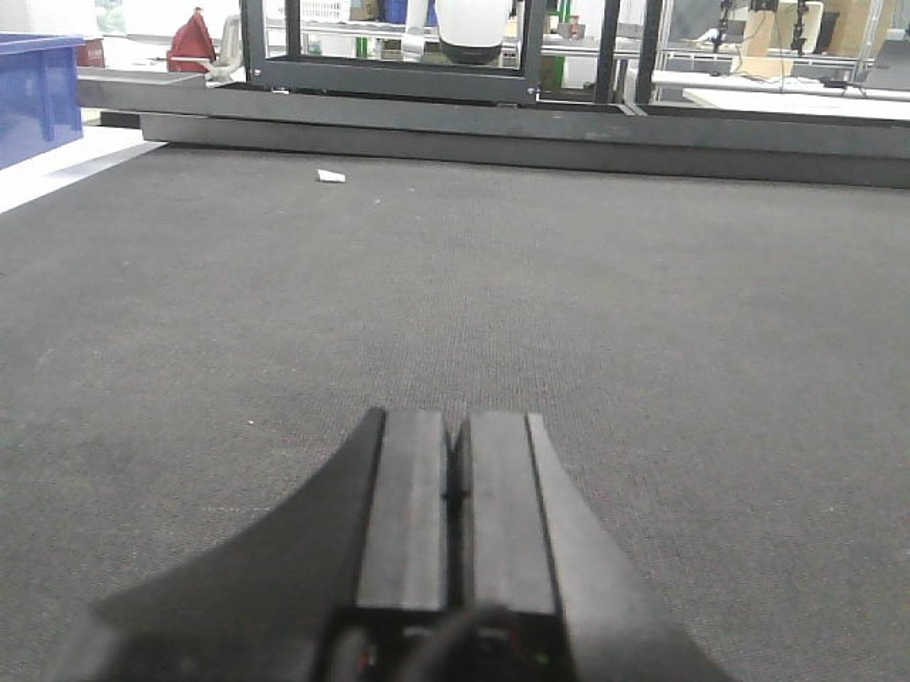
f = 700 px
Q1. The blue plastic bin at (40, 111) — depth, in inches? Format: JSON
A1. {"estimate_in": 35.3}

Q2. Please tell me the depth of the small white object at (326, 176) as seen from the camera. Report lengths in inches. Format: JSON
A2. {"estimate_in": 33.5}

